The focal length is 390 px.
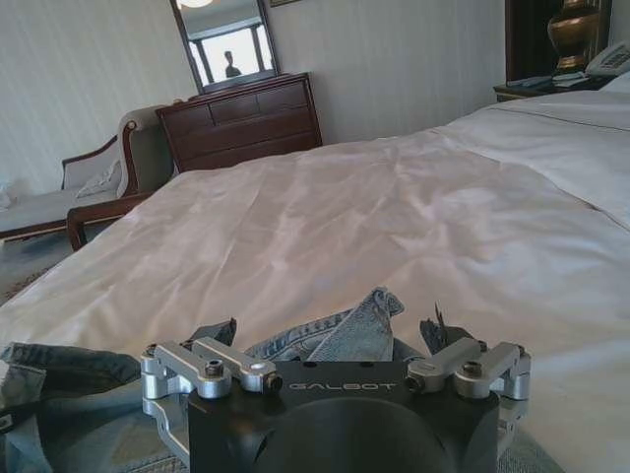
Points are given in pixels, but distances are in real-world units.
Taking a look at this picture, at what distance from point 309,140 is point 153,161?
48.68 inches

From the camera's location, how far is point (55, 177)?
11.593 feet

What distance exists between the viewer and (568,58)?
1902 millimetres

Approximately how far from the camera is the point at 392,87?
317.2 centimetres

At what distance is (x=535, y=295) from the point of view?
440mm

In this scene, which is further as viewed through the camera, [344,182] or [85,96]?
[85,96]

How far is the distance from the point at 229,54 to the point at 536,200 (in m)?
3.019

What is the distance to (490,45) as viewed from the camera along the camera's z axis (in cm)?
302.0

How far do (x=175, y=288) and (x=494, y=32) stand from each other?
3.344m

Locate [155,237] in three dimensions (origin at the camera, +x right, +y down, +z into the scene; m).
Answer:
(-0.371, -0.002, 0.915)

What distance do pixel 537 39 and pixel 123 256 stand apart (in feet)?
10.765

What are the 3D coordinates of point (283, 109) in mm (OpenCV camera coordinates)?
(-202, -942, 2807)

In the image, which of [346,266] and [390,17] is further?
[390,17]

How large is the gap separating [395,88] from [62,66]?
2755 millimetres

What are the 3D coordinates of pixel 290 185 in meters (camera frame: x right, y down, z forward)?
(-0.055, -0.148, 1.072)

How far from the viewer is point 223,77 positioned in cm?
314.8

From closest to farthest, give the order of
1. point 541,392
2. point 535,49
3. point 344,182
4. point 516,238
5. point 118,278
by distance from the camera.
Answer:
point 541,392, point 516,238, point 118,278, point 344,182, point 535,49

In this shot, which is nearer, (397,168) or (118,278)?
(118,278)

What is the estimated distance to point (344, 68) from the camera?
3.126 meters

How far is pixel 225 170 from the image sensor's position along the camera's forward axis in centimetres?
136.9

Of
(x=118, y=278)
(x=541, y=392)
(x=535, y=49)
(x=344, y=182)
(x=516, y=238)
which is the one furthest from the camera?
(x=535, y=49)

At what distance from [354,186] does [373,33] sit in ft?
8.412

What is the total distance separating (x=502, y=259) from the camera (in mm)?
507
